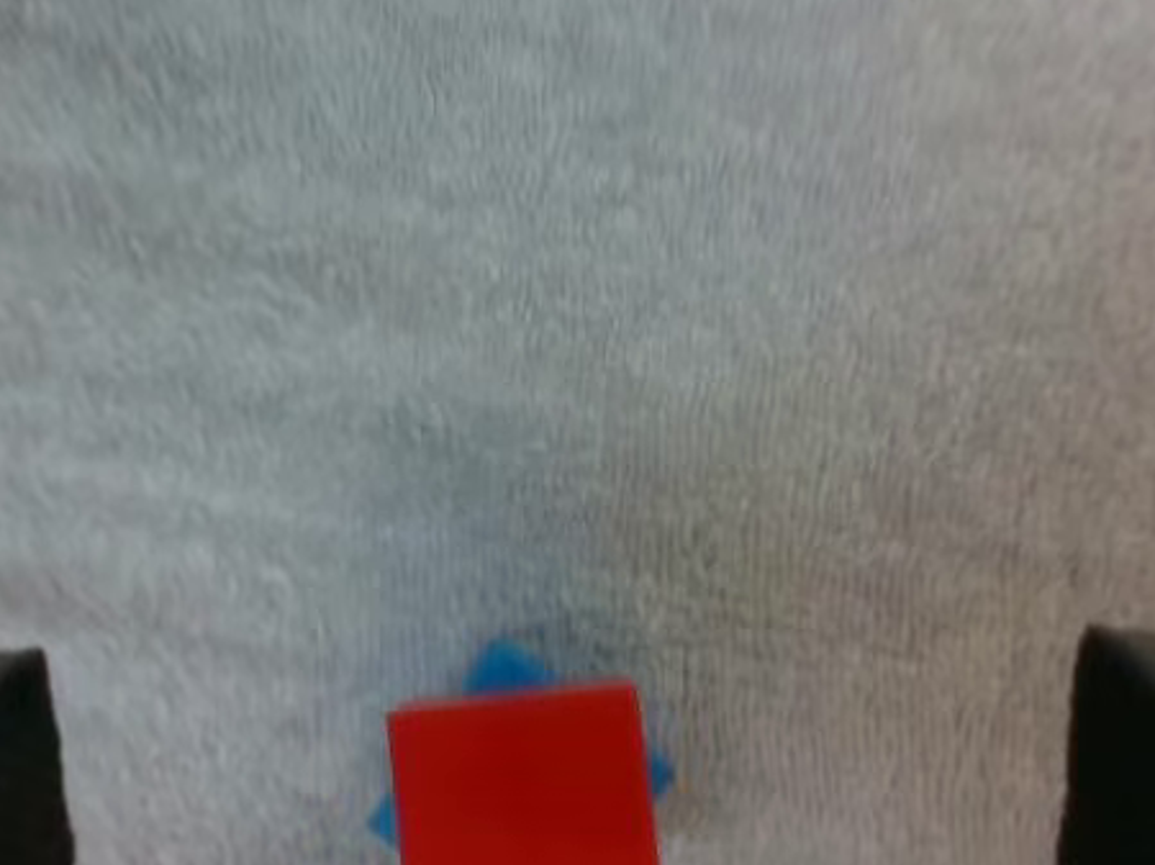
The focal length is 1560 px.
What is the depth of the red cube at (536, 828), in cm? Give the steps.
Real span ~ 3.8 cm
Edges: (401, 842), (652, 817)
Span in pixels = sqrt((652 - 401)**2 + (842 - 817)**2) = 252 px
Distance = focal length * real span / span in pixels = 1560 * 3.8 / 252 = 23.5 cm
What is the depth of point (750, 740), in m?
0.310
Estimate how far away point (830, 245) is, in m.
0.316
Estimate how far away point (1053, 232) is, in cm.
31.6
